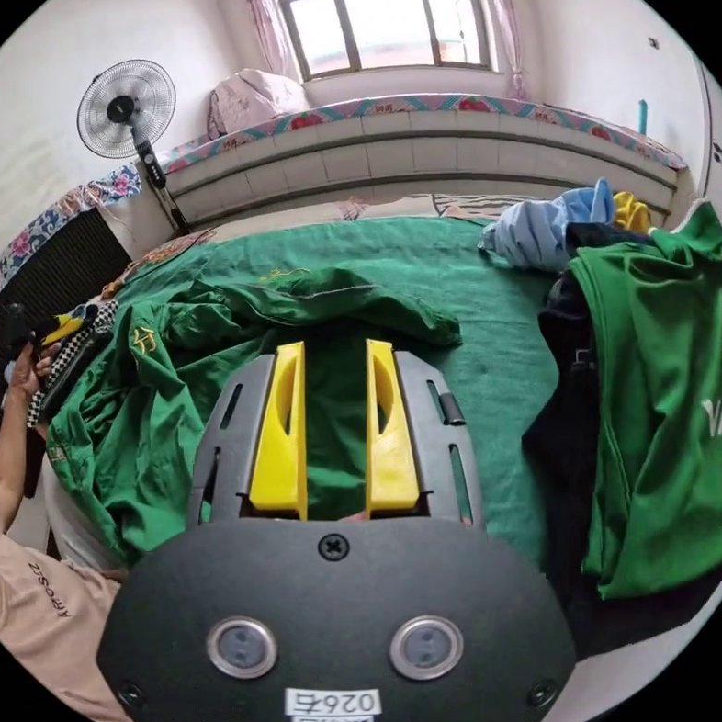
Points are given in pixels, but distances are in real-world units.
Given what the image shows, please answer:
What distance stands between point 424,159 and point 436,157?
0.07m

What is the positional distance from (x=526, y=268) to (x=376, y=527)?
63.2 centimetres

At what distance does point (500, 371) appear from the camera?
1.265 ft

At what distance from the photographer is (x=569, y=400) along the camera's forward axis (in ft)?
0.88

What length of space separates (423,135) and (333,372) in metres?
1.40

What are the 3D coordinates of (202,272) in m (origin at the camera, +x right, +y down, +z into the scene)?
(-0.535, -0.300, 0.743)

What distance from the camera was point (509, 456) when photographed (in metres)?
0.31

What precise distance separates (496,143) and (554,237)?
1.11 meters

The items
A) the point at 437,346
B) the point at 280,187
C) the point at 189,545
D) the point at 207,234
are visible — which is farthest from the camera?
the point at 280,187

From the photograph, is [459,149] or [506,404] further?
[459,149]

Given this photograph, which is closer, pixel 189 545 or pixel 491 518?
pixel 189 545

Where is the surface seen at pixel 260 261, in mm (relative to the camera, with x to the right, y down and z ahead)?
(-292, -292, 685)

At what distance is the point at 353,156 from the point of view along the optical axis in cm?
115.0

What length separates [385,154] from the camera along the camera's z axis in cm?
113.2

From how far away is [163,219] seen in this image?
4.425ft

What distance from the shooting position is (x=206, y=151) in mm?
1054

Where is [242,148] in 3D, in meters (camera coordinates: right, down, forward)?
(-0.665, -1.221, 1.078)

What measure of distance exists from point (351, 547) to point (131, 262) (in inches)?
70.11

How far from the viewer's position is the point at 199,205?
1354 mm

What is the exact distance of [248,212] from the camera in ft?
4.67

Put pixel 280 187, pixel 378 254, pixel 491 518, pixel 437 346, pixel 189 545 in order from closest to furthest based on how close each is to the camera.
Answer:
pixel 189 545 → pixel 491 518 → pixel 437 346 → pixel 378 254 → pixel 280 187

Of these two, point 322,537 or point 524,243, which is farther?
point 524,243

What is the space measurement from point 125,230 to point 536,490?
2021 millimetres
